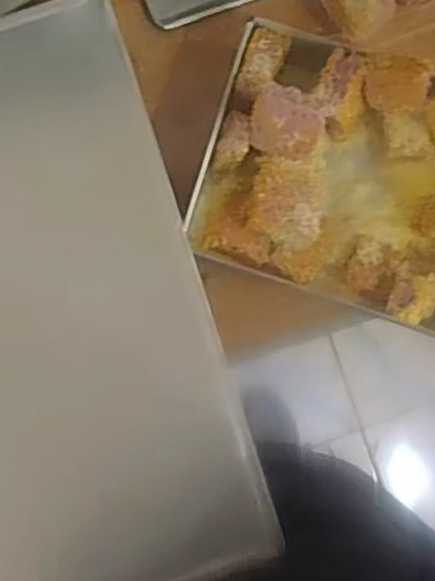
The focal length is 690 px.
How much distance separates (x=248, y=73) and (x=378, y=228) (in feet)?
0.440

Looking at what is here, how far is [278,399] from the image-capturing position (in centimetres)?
131.1

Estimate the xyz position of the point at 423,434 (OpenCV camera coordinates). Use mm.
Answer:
(372, 257, 1252)

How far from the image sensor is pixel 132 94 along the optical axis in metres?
0.420

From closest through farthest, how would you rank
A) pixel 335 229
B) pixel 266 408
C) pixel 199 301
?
pixel 199 301, pixel 335 229, pixel 266 408

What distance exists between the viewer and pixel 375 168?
48.2cm

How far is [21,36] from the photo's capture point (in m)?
0.437

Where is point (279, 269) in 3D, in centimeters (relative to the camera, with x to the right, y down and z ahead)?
(4.0, -1.4, 44.8)

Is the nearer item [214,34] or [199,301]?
[199,301]

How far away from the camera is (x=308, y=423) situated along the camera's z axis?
1.302m

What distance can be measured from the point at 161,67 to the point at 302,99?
0.116m

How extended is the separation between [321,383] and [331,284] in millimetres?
869

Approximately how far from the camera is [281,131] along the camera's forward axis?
426 mm

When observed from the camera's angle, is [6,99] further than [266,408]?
No

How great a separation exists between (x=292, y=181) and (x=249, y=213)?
3.4 centimetres

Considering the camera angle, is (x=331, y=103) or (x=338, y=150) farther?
(x=338, y=150)

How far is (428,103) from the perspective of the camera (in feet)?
1.435

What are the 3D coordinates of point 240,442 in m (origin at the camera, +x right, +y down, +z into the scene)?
(0.014, 0.090, 0.422)

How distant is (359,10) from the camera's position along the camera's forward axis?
464mm

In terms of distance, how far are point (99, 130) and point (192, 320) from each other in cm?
13.2

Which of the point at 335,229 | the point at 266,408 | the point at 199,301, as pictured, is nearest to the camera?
the point at 199,301

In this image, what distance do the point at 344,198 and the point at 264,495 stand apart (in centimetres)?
20.0

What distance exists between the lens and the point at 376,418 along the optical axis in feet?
4.210
